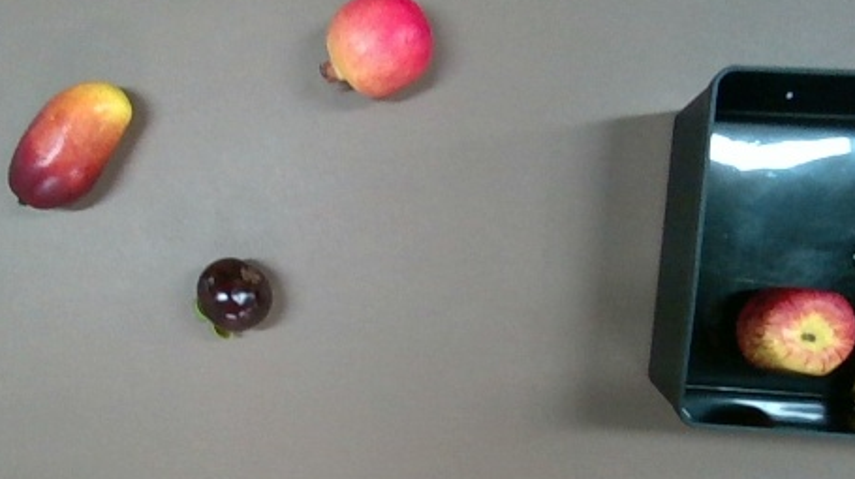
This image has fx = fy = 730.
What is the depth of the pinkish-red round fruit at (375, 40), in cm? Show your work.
True size ≈ 7.9 cm
Endpoints: (330, 22), (430, 62)
Apparent size = sqrt((430 - 330)^2 + (62 - 22)^2) = 108 px
Depth = focal length * true size / apparent size = 730 * 7.9 / 108 = 53.4 cm
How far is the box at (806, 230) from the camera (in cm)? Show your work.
True size ≈ 26.2 cm
Endpoints: (799, 430), (812, 69)
Apparent size = sqrt((812 - 799)^2 + (430 - 69)^2) = 361 px
Depth = focal length * true size / apparent size = 730 * 26.2 / 361 = 53.0 cm
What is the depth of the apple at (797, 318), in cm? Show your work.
True size ≈ 6.1 cm
Endpoints: (797, 288), (797, 372)
Apparent size = 372 - 288 = 84 px
Depth = focal length * true size / apparent size = 730 * 6.1 / 84 = 53.0 cm
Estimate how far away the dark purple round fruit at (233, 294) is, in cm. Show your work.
True size ≈ 5.8 cm
Endpoints: (209, 268), (258, 322)
Apparent size = sqrt((258 - 209)^2 + (322 - 268)^2) = 73 px
Depth = focal length * true size / apparent size = 730 * 5.8 / 73 = 58.0 cm
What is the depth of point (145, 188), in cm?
62.2
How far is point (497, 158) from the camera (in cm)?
59.0
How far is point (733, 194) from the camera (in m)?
0.574
